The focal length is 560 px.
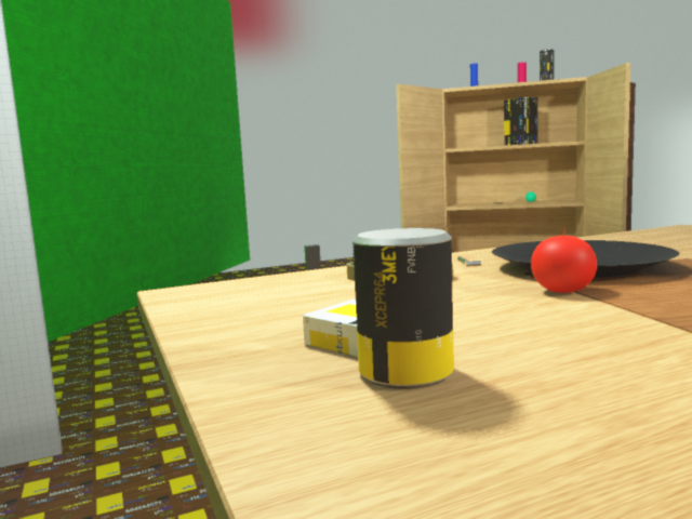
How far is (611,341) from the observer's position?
0.489 metres

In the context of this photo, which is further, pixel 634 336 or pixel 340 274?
pixel 340 274

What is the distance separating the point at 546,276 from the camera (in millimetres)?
651

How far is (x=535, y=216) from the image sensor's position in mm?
2308

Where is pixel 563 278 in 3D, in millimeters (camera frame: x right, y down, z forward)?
(250, 22, 640)

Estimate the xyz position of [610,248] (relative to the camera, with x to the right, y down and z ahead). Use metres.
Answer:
(0.420, -0.018, 0.888)

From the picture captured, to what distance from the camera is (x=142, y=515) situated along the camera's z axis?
4.705 feet

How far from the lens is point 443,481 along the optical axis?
0.283m

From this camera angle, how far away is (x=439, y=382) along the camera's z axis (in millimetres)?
410

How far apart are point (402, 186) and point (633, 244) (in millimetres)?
1184

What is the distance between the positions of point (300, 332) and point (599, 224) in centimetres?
170.8

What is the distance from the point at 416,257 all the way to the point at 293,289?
0.412 m

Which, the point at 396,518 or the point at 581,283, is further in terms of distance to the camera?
the point at 581,283

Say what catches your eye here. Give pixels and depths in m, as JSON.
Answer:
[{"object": "can", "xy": [404, 306], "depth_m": 0.391}]

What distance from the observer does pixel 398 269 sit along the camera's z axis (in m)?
0.387

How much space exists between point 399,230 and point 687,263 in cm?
59.3

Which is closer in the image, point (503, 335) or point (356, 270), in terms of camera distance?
point (356, 270)

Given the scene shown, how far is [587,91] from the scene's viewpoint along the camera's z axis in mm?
2008
